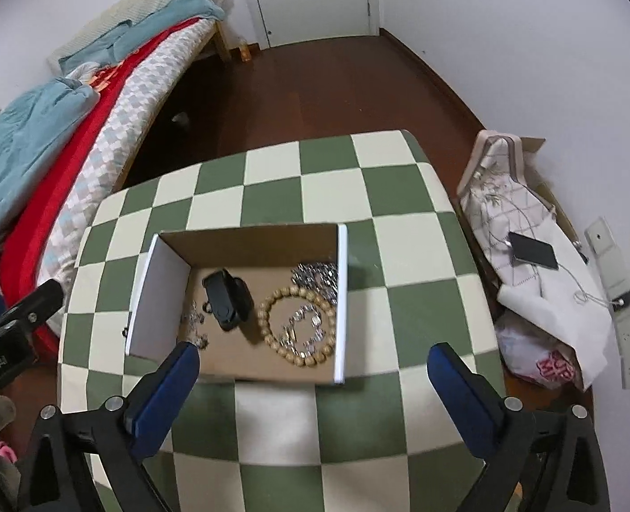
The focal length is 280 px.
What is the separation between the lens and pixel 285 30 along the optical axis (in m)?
1.541

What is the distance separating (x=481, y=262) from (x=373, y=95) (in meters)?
0.969

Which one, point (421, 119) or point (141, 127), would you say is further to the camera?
point (421, 119)

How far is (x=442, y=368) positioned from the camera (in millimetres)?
93

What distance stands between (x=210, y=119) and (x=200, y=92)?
44.4 cm

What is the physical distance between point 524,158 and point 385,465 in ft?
2.551

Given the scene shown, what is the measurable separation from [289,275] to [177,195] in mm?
220

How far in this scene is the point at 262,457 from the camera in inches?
7.68

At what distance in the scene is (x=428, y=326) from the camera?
235 mm

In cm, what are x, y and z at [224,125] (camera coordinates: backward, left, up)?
(-117.4, 43.6, 63.6)

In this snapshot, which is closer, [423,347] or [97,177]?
[423,347]

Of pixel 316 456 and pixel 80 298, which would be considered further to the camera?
pixel 80 298

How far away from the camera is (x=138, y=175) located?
43.41 inches

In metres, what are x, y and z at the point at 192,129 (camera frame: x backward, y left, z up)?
(-1.207, 0.622, 0.656)

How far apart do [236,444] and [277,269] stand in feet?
0.591

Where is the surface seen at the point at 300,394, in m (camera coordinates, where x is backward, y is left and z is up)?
(-0.221, 0.013, -0.122)

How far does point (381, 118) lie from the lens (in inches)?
41.65

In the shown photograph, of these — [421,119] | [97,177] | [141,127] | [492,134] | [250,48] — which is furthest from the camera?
[250,48]

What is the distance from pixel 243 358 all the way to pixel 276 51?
2124 millimetres

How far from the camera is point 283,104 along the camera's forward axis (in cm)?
119.2

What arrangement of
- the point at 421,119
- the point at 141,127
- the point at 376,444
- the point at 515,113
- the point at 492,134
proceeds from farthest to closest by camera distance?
the point at 421,119, the point at 515,113, the point at 141,127, the point at 492,134, the point at 376,444

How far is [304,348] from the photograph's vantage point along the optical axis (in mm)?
239

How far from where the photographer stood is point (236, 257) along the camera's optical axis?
0.883 ft
